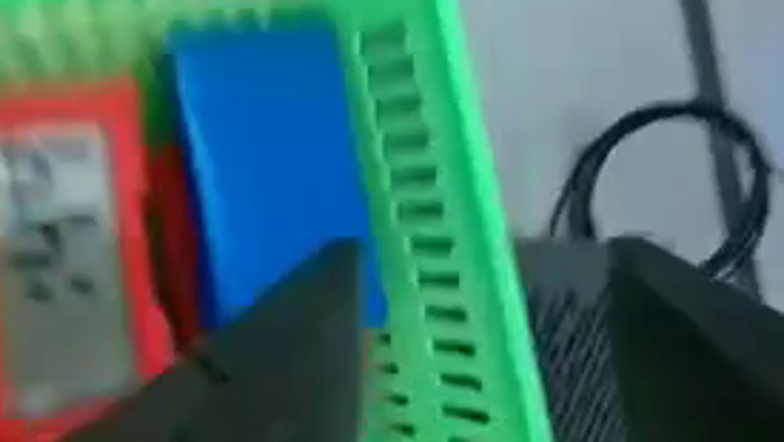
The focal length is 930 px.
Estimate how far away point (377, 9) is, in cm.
17.2
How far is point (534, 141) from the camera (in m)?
1.246
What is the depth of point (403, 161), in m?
0.178
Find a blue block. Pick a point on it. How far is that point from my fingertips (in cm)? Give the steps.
Where the fingertips would meet: at (489, 269), depth ≈ 10.9 cm
Blue block: at (260, 78), depth ≈ 17.2 cm
Forward = object depth - fingertip depth = 17.2 - 10.9 = 6.3 cm
Right of the fingertips ≈ -3.6 cm
Down from the fingertips ≈ -2.5 cm
Distance = √(forward² + right² + down²) = √(6.3² + (-3.6)² + (-2.5)²) = 7.7 cm
